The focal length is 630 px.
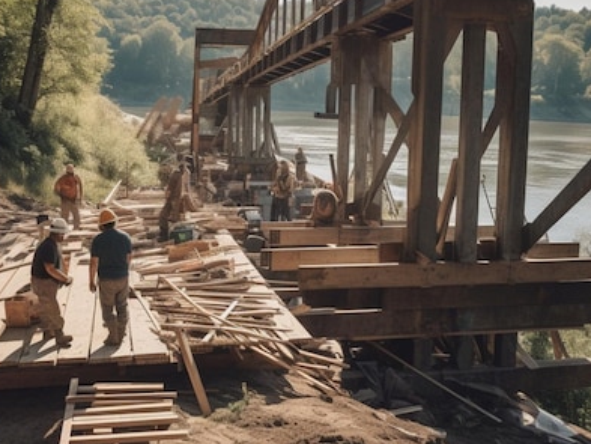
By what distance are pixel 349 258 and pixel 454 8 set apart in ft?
11.1

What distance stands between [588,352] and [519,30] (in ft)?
36.1

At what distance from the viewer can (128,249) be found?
6597mm

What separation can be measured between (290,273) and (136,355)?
4.23 metres

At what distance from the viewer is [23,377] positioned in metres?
6.29

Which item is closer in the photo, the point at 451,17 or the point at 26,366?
the point at 26,366

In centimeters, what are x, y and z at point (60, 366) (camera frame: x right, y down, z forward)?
(-237, 146, 633)

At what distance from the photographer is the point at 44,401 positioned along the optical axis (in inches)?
247

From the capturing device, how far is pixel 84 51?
2723 centimetres

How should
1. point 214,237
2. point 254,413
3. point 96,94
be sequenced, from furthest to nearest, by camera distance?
point 96,94, point 214,237, point 254,413

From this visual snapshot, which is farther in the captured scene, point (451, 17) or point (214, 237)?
point (214, 237)

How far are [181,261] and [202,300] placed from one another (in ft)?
6.03

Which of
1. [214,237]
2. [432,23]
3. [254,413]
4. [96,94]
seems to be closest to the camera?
[254,413]

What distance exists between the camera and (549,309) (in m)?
8.08

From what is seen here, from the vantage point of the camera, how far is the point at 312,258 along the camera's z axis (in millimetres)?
8363

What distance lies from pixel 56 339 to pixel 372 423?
3.39m

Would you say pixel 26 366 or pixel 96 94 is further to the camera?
pixel 96 94

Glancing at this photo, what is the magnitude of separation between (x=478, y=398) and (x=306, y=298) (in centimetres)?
284

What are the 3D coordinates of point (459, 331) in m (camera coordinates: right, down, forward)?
(2.06, 1.38, 7.99)

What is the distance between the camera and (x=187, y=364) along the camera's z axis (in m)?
6.43

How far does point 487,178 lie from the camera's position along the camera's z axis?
47.7m

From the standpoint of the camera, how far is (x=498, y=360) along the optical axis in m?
8.83

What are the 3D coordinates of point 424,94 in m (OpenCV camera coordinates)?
(1.55, -1.53, 7.56)
